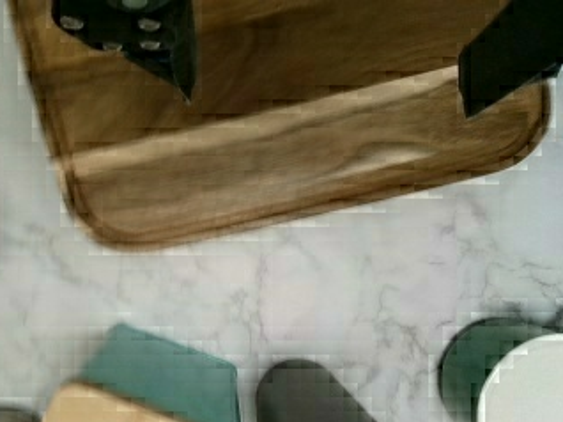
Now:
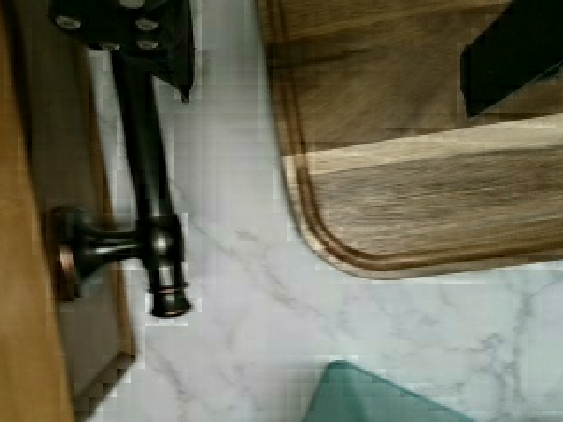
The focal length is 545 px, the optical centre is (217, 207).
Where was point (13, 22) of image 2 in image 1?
out of view
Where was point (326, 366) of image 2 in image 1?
[108, 328]
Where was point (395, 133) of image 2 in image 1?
[142, 133]
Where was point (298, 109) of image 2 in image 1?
[62, 122]
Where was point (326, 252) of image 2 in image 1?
[94, 235]
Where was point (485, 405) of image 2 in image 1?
[238, 348]
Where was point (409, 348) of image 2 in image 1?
[175, 308]
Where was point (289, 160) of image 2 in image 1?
[57, 161]
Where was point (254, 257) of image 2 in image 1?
[41, 246]
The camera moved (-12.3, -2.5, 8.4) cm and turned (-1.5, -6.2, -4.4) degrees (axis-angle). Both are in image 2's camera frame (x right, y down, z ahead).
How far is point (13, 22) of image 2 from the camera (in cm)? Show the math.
Same point in image 1: out of view, so can't triangulate
Estimated depth ≈ 26.4 cm
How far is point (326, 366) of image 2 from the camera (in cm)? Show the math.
Same point in image 1: (108, 328)
Lens distortion: small
Without the rotation = (108, 328) rotated by (1.5, 6.2, 4.4) degrees = (160, 305)
Disparity in x = 160 - 326 = -166 px
Pixels from centre = 160 - 217 = -57 px
Depth = (focal length * move right - pixels from centre * move ahead) / disparity = (545 * (-12.3) - (-57) * 8.4) / (-166) = (-6703.5 - (-478.8)) / (-166) = -6224.7 / (-166) = 37.5 cm
